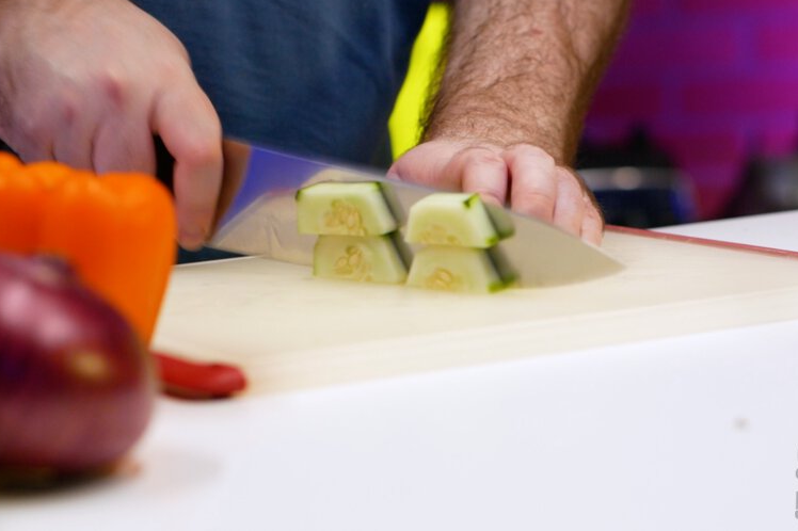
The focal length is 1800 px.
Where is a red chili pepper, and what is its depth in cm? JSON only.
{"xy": [197, 377], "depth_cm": 64.6}
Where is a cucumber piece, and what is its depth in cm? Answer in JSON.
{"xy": [460, 270], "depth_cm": 79.0}
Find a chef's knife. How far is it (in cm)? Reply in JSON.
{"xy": [274, 206], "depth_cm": 87.3}
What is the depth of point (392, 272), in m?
0.815
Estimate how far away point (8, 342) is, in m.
0.528
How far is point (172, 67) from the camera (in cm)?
82.3
